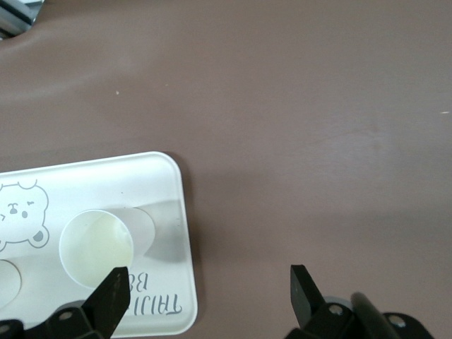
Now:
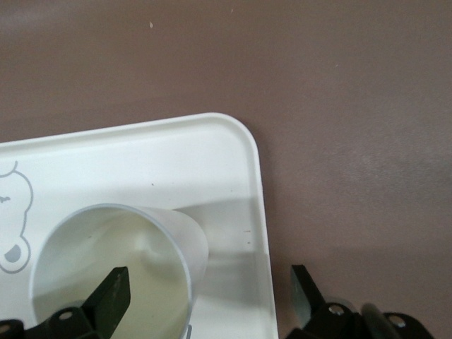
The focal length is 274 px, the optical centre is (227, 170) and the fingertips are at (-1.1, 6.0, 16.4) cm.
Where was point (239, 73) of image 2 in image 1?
[170, 125]
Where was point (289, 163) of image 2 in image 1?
[201, 179]
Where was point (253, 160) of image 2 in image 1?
[178, 179]
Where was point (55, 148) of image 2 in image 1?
[61, 171]
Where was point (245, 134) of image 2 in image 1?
[173, 164]
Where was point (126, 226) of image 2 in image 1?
[107, 218]
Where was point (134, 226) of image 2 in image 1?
[112, 218]
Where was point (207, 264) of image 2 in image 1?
[155, 238]
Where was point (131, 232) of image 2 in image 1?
[110, 220]
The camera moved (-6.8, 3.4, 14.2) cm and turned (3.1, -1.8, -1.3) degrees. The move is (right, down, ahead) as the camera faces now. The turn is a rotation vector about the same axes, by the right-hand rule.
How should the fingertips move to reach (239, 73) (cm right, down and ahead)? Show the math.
Match in image 1: (170, 125)
Lens distortion: small
With the camera's turn undone = (170, 125) rotated by (-3.1, 1.8, 1.3) degrees = (180, 139)
Shift in y = 139 - 73 = 66 px
Pixels from centre = 139 - 170 = -31 px
Depth = (focal length * move down - pixels from centre * move ahead) / shift = (274 * 3.4 - (-31) * 14.2) / 66 = (931.6 - (-440.2)) / 66 = 1371.8 / 66 = 20.8 cm
Right of the camera = (x - centre x) * depth / focal length = (239 - 227) * 20.8 / 274 = 0.9 cm
Down from the camera = (y - centre y) * depth / focal length = (73 - 170) * 20.8 / 274 = -7.4 cm
From the fingertips = (right, down, depth) - fingertips = (0.9, -7.4, 20.8) - (-1.1, 6.0, 16.4) = (2.0, -13.4, 4.4) cm
Is that point where the fingertips would close? no
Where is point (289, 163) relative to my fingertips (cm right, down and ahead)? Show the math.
Match in image 1: (201, 179)
Lens distortion: small
With the camera's turn undone = (201, 179) rotated by (-3.1, 1.8, 1.3) degrees = (209, 193)
Shift in x = 209 - 289 = -80 px
Pixels from centre = 209 - 227 = -18 px
Depth = (focal length * move right - pixels from centre * move ahead) / shift = (274 * (-6.8) - (-18) * 14.2) / (-80) = (-1863.2 - (-255.6)) / (-80) = -1607.6 / (-80) = 20.1 cm
Right of the camera = (x - centre x) * depth / focal length = (289 - 227) * 20.1 / 274 = 4.5 cm
Down from the camera = (y - centre y) * depth / focal length = (163 - 170) * 20.1 / 274 = -0.5 cm
From the fingertips = (right, down, depth) - fingertips = (4.5, -0.5, 20.1) - (-1.1, 6.0, 16.4) = (5.6, -6.5, 3.7) cm
Is that point where the fingertips would close? no
